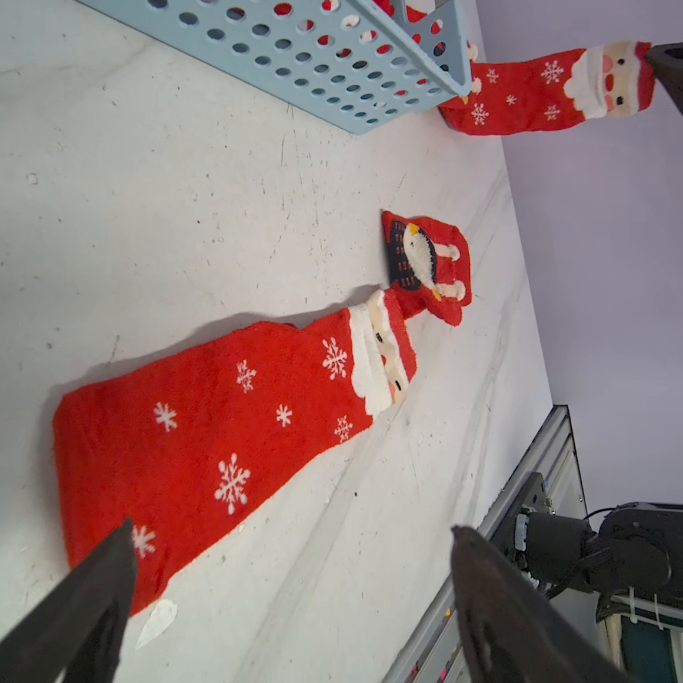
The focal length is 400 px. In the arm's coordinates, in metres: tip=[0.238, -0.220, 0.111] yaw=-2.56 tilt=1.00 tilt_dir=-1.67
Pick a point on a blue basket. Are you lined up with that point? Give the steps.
Blue basket: pixel (251, 25)
Where the gripper would land if it went straight down: (144, 503)
Offset right in the picture: about 0.015 m
Offset up in the picture: about 0.199 m
Picture right, in the arm's axes = (cos(yaw), sin(yaw)) = (cos(-2.56), sin(-2.56)) = (-0.836, -0.549)
Picture up, in the arm's axes = (-sin(yaw), cos(yaw)) = (0.549, -0.836)
Move = offset right * picture right + offset up * picture up = 0.015 * (-0.836, -0.549) + 0.199 * (0.549, -0.836) = (0.097, -0.175) m
Goal = tip + move = (0.238, -0.220) + (0.097, -0.175) = (0.335, -0.395) m
Distance to move = sqrt(0.097^2 + (-0.175)^2) = 0.200 m
Lined up (within 0.02 m)? 0.200 >= 0.02, so no
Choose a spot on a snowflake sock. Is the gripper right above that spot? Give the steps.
Snowflake sock: pixel (180, 441)
Where the gripper would land if it went straight down: (144, 503)
Offset right in the picture: about 0.014 m
Offset up in the picture: about 0.022 m
Picture right, in the arm's axes = (cos(yaw), sin(yaw)) = (cos(-2.56), sin(-2.56)) = (-0.836, -0.549)
Picture up, in the arm's axes = (-sin(yaw), cos(yaw)) = (0.549, -0.836)
Move = offset right * picture right + offset up * picture up = 0.014 * (-0.836, -0.549) + 0.022 * (0.549, -0.836) = (0.000, -0.026) m
Goal = tip + move = (0.238, -0.220) + (0.000, -0.026) = (0.238, -0.246) m
Distance to move = sqrt(0.000^2 + (-0.026)^2) = 0.026 m
Lined up (within 0.02 m)? 0.026 >= 0.02, so no
